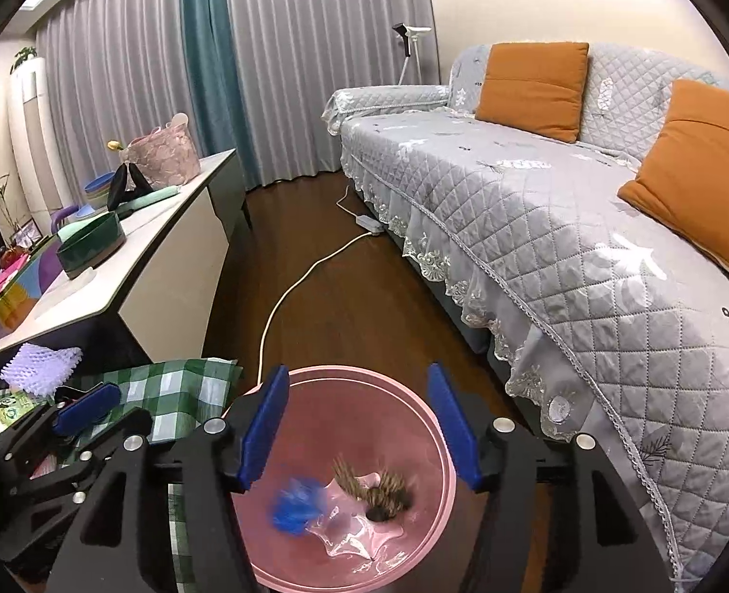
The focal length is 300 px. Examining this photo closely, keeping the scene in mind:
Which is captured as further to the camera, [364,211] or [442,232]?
[364,211]

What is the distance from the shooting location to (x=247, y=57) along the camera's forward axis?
1352 millimetres

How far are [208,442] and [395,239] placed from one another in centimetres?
93.5

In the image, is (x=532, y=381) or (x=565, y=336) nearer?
(x=565, y=336)

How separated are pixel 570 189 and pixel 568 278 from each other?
0.566 feet

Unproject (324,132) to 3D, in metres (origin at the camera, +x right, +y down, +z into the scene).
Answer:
(-0.274, -1.147, 1.831)

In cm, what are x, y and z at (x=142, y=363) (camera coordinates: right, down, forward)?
(-29.5, 9.0, 30.6)

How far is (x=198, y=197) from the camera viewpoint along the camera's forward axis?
0.622 metres

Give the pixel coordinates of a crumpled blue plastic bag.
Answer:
(294,506)

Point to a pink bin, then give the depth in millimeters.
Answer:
[339, 373], 326 millimeters

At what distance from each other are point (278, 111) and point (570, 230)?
1.997 m

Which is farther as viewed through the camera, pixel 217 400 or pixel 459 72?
pixel 459 72

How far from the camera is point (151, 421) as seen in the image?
0.124 m

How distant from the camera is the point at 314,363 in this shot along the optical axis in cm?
69.3

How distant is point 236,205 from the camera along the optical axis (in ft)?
3.434

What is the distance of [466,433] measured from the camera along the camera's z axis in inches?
3.01

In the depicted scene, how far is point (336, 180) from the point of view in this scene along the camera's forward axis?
1.839 m

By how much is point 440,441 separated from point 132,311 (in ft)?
1.293

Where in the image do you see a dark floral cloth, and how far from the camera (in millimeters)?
[377, 491], 351 millimeters

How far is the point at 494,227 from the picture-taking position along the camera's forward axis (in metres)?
0.404
